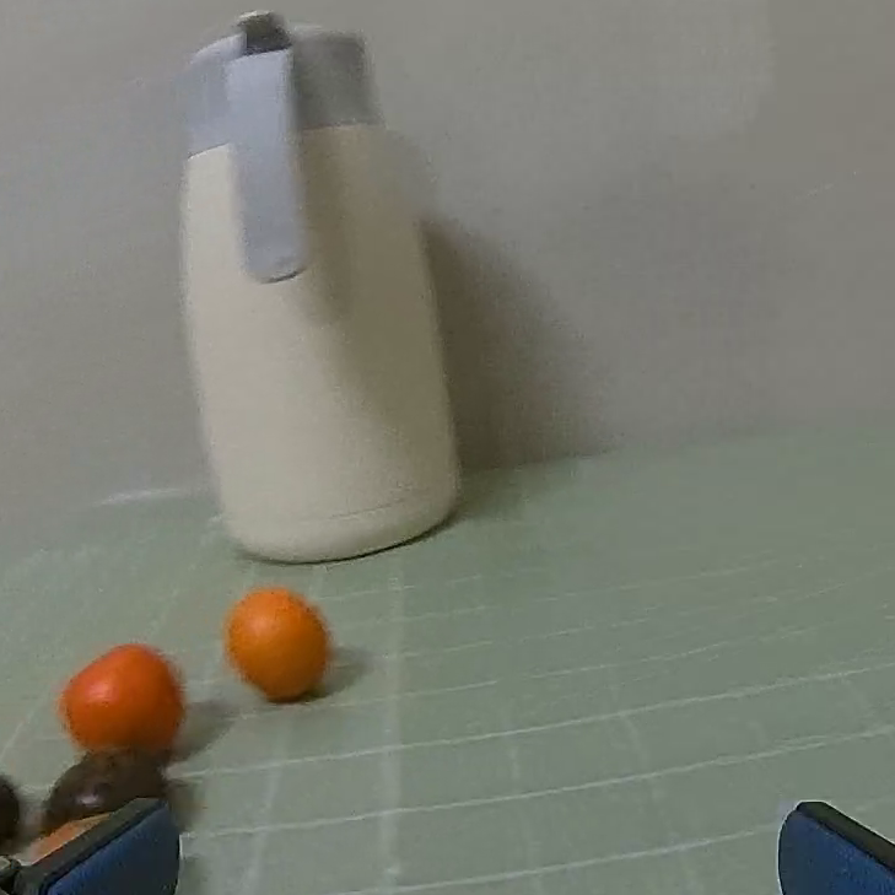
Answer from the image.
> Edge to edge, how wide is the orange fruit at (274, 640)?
3.8 cm
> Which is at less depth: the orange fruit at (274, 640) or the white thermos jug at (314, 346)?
the orange fruit
